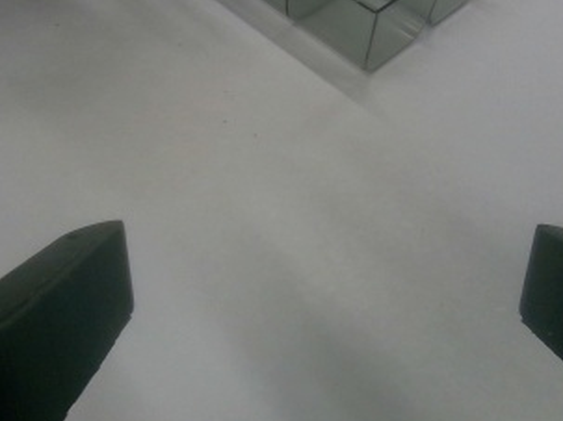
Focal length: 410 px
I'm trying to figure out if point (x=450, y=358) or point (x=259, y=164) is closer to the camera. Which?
point (x=450, y=358)
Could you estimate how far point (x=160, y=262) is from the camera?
about 17.8 centimetres
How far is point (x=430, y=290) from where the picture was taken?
about 17.3 centimetres
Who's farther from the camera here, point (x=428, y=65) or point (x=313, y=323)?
point (x=428, y=65)
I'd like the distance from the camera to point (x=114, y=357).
about 15.9 centimetres
